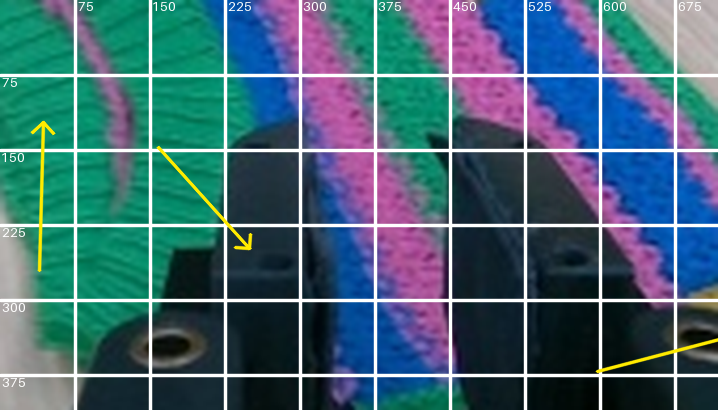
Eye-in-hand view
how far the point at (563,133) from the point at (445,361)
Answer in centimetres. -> 5.4 cm
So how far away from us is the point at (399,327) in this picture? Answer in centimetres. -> 14.8 cm
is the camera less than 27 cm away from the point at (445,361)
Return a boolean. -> true
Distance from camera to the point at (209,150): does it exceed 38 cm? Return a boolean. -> false
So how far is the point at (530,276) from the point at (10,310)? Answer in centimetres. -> 11.4 cm
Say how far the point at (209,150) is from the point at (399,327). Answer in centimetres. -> 5.0 cm
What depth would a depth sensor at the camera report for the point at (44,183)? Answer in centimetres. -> 16.9 cm
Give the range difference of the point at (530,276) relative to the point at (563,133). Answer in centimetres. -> -9.7 cm
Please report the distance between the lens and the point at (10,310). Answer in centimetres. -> 16.1 cm
